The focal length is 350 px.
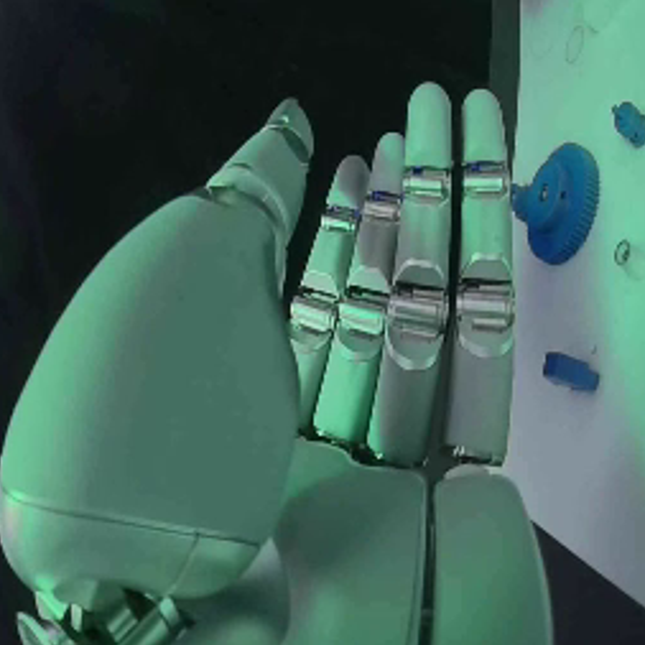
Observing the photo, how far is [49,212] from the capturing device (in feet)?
1.834

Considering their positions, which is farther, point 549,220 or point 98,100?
point 98,100

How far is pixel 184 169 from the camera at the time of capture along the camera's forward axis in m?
0.573

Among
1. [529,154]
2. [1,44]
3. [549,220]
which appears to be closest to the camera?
[549,220]

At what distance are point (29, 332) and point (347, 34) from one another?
2.715 ft

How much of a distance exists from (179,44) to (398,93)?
44.5 centimetres

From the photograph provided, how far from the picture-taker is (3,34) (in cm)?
51.9

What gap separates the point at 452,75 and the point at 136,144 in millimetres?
628

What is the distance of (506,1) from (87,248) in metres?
0.742

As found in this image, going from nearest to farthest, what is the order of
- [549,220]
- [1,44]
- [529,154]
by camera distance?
[549,220], [529,154], [1,44]

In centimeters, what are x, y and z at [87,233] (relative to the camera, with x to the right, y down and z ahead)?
(-45.7, -12.8, 56.7)

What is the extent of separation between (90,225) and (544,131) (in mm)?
718

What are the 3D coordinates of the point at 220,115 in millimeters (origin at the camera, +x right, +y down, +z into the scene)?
(-182, -304, 572)

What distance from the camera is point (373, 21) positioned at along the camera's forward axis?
0.573 m

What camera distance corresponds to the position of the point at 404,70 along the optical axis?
57.7 cm

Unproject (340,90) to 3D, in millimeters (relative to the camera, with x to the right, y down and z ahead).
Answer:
(44, -332, 577)

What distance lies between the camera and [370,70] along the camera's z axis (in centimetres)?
57.6

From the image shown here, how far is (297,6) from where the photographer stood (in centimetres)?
56.8

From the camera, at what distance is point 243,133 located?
57.5 cm

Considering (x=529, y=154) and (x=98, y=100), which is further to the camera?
(x=98, y=100)

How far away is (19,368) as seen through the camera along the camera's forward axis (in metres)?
0.565

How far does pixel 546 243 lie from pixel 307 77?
518mm
